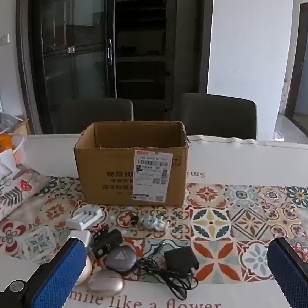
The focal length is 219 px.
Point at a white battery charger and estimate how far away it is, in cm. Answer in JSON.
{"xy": [85, 217], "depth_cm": 44.6}
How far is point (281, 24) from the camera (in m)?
1.172
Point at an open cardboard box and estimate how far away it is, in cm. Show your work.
Location: (134, 165)
Opposite edges: (76, 162), (187, 164)
Size in pixels = √((187 − 76)² + (164 − 162)²) = 111 px
Real size ≈ 23.1 cm
Distance = focal length × real size ÷ size in pixels = 219 × 23.1 ÷ 111 = 45.6 cm
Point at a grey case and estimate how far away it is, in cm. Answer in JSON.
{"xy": [121, 258], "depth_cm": 35.6}
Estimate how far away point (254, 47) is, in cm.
130.5
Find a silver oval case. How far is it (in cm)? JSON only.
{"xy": [106, 282], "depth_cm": 31.3}
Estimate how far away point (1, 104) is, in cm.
150.8
